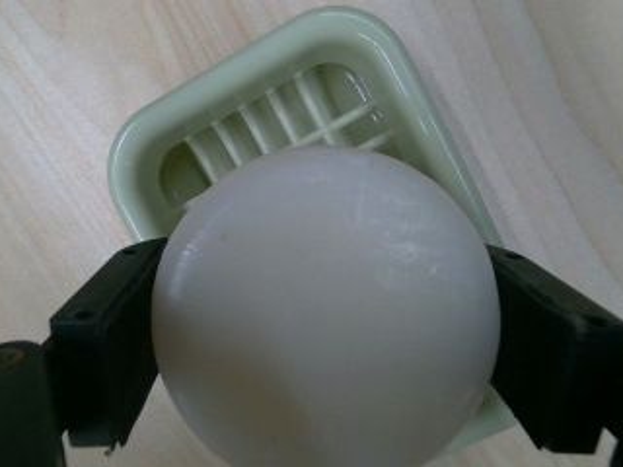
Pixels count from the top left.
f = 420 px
- Euclidean distance the surface at [577, 148] to the pale green slotted plastic tray at [152, 146]: 128 mm
- Distance (the surface at [240, 341], the surface at [347, 306]): 19 mm
- the surface at [36, 277] to the surface at [507, 69] straight line: 172 mm
